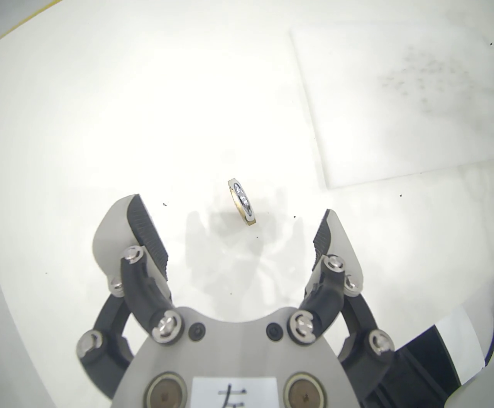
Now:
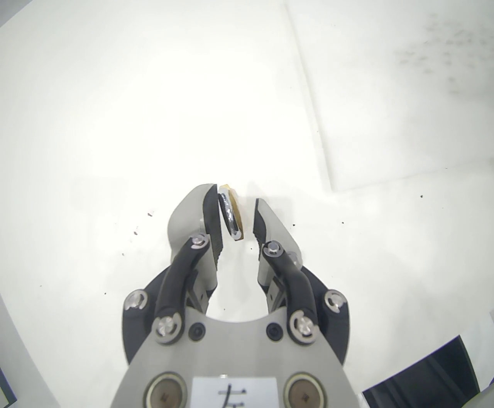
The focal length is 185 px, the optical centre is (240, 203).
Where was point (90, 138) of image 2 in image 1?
[111, 132]
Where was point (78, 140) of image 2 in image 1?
[98, 133]
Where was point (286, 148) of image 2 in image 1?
[288, 151]
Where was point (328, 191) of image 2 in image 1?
[323, 188]
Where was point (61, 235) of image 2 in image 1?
[72, 222]
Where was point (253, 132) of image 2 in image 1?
[260, 135]
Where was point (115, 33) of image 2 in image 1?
[139, 42]
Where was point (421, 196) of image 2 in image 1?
[400, 195]
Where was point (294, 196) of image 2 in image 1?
[295, 191]
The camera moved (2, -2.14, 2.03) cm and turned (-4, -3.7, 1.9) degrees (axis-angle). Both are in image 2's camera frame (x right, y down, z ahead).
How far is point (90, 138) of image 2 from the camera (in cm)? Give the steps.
Match in image 1: (111, 132)
Lens distortion: too large to triangulate
Depth: about 18.1 cm
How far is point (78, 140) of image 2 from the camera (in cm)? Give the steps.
Match in image 1: (98, 133)
Lens distortion: too large to triangulate
Depth: about 18.2 cm
